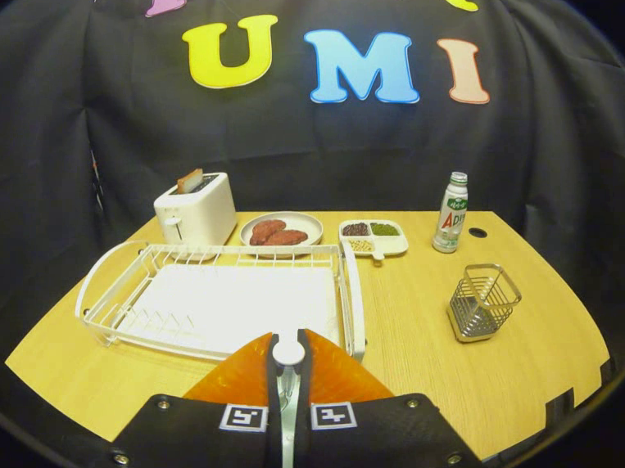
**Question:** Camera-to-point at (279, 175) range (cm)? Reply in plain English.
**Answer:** 83.6 centimetres from the camera.

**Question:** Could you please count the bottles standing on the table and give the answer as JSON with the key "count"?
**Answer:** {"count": 1}

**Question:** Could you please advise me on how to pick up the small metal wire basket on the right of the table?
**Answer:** Grip it gently by its raised handle and lift it straight up so that it doesn't tip.

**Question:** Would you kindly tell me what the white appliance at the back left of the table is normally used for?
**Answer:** It is normally used for toasting slices of bread.

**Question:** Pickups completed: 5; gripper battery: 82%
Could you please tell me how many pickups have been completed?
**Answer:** So far, 5 pickups have been completed.

